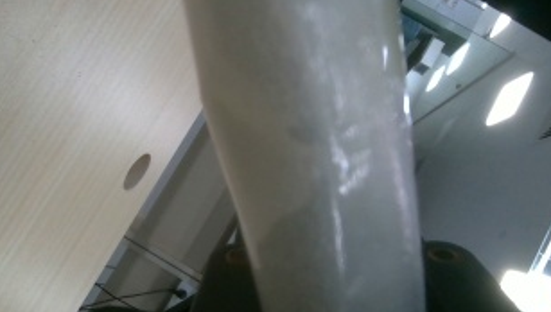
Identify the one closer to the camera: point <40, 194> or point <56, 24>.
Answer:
Point <56, 24>
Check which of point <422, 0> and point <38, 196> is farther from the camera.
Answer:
Point <422, 0>
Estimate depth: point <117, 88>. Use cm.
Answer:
29.0 cm
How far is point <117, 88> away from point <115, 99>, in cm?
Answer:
1.0 cm
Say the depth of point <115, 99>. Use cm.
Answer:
29.6 cm
